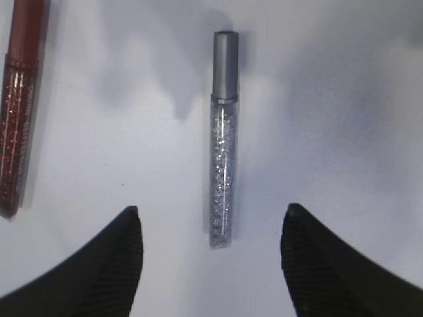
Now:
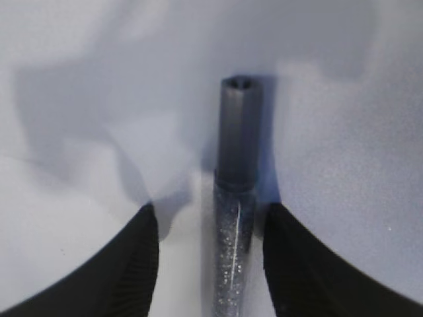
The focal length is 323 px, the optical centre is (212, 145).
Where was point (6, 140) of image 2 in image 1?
[74, 76]
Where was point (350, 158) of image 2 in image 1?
[293, 85]
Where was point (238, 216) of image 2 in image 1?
[223, 122]
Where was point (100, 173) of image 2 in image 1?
[133, 99]
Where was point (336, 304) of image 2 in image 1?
on the gripper
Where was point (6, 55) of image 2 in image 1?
[80, 17]
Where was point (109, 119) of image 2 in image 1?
[140, 59]
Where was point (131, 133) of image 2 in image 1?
[154, 69]
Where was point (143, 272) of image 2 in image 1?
on the gripper
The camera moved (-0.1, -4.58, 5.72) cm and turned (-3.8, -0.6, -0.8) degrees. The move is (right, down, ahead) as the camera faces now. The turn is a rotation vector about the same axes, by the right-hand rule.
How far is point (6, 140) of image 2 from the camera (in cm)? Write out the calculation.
Match in image 1: (74, 76)
Lens distortion: small
With the camera's turn undone = (74, 76) rotated by (3.8, 0.6, 0.8) degrees = (77, 52)
Shift in y = 52 - 140 = -88 px
Pixels from centre = 52 - 145 = -93 px
Depth = (focal length * move down - pixels from centre * move ahead) / shift = (323 * (-4.58) - (-93) * 5.72) / (-88) = (-1479.34 - (-531.96)) / (-88) = -947.38 / (-88) = 10.8 cm
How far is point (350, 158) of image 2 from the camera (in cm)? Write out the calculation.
Match in image 1: (293, 85)
Lens distortion: small
With the camera's turn undone = (293, 85) rotated by (3.8, 0.6, 0.8) degrees = (299, 64)
Shift in y = 64 - 158 = -94 px
Pixels from centre = 64 - 145 = -81 px
Depth = (focal length * move down - pixels from centre * move ahead) / shift = (323 * (-4.58) - (-81) * 5.72) / (-94) = (-1479.34 - (-463.32)) / (-94) = -1016.02 / (-94) = 10.8 cm
